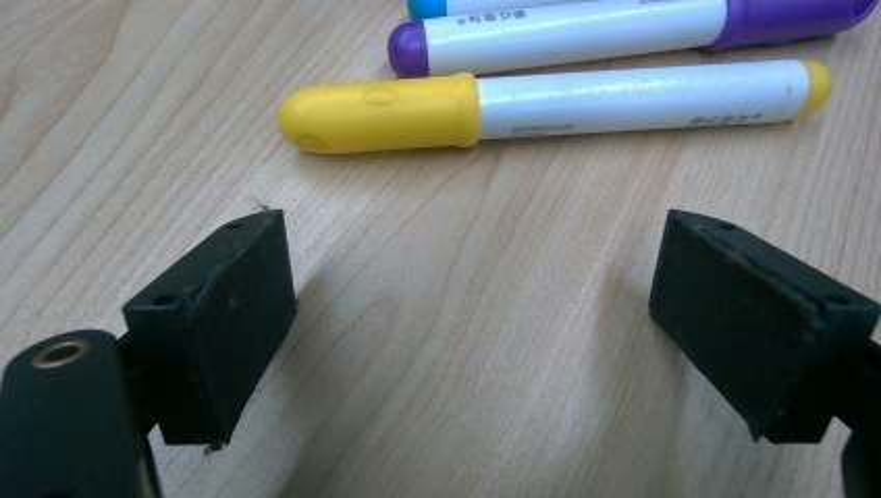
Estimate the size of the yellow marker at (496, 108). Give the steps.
Actual size ≈ 13.3 cm
Edge pixels: (279, 120), (829, 91)
Size in the image = √((829 - 279)² + (120 - 91)²) = 551 px
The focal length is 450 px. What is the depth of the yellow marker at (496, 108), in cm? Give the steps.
Distance from the camera = focal length × actual size / size in the image = 450 × 13.3 / 551 = 10.9 cm
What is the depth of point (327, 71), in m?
0.13
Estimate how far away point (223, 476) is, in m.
0.09
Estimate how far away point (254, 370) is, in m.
0.07
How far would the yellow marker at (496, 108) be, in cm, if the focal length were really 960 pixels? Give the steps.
Distance from the camera = focal length × actual size / size in the image = 960 × 13.3 / 551 = 23.2 cm
